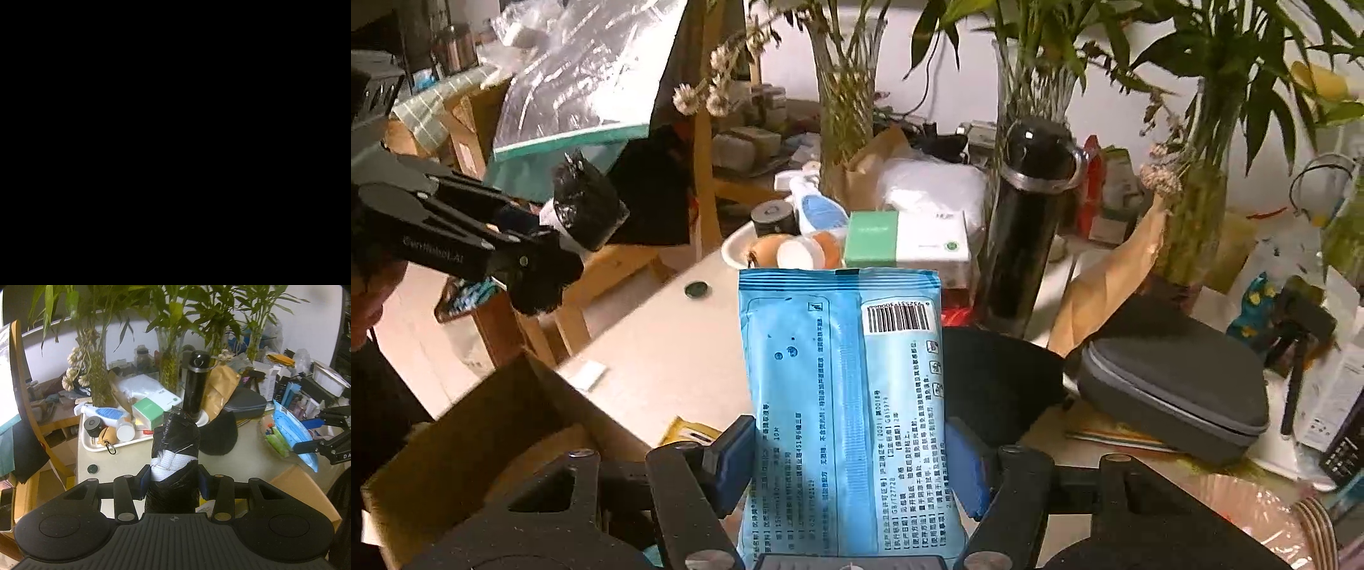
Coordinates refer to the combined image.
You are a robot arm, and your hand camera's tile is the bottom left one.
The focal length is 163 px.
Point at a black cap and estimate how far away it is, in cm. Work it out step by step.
Location: (221, 436)
Edge pixels: (218, 415), (218, 456)
Span in the image = 456 - 415 = 41 px
Physical span ≈ 11.3 cm
Distance from the camera = focal length · physical span / span in the image = 163 · 11.3 / 41 = 44.9 cm
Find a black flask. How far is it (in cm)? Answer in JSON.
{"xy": [195, 383], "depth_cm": 46.8}
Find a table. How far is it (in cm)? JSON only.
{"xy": [136, 459], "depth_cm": 43.7}
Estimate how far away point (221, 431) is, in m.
0.423
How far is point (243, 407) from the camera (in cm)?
52.9
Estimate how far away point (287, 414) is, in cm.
20.6
